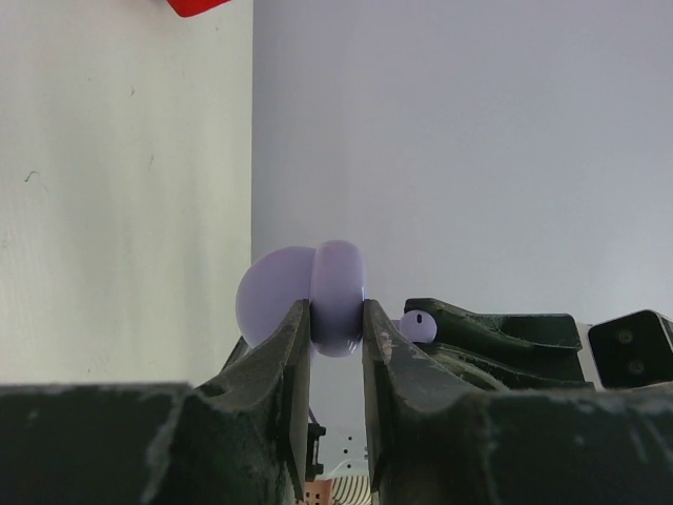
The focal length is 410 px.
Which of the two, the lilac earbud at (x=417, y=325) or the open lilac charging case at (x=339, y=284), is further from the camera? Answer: lilac earbud
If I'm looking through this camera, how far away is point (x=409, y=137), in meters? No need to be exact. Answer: 0.75
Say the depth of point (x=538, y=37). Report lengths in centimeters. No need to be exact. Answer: 70
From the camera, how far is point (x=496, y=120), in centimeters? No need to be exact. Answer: 74
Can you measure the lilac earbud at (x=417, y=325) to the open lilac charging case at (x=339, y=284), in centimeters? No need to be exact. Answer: 5
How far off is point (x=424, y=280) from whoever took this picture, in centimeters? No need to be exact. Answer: 83
